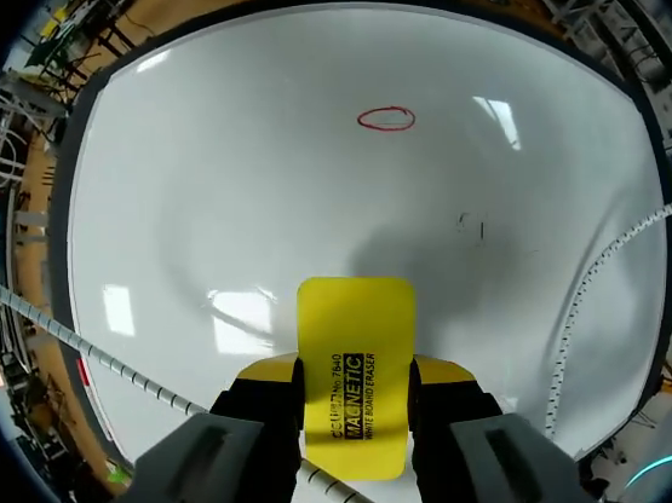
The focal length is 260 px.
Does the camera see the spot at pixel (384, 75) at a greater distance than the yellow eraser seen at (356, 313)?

yes

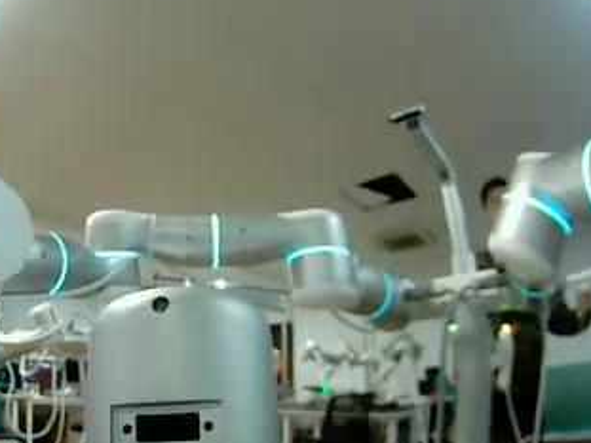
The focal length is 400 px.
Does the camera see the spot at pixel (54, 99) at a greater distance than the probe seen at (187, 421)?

yes

